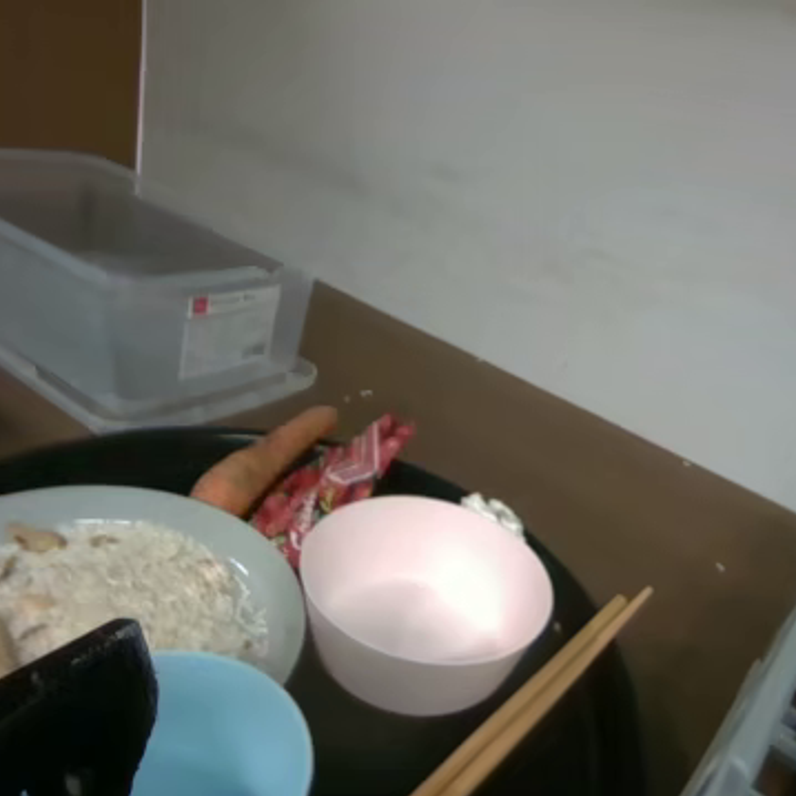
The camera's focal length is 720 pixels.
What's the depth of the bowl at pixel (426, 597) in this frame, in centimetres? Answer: 39.0 cm
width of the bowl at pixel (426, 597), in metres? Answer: 0.117 m
